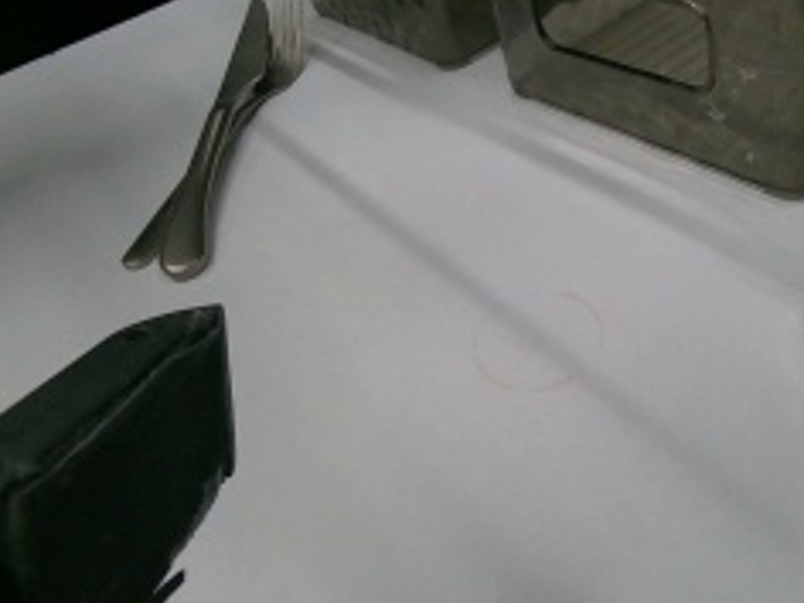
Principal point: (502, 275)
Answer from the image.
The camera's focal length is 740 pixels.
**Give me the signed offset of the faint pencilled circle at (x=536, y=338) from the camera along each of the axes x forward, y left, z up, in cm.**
(22.5, -1.0, -1.9)

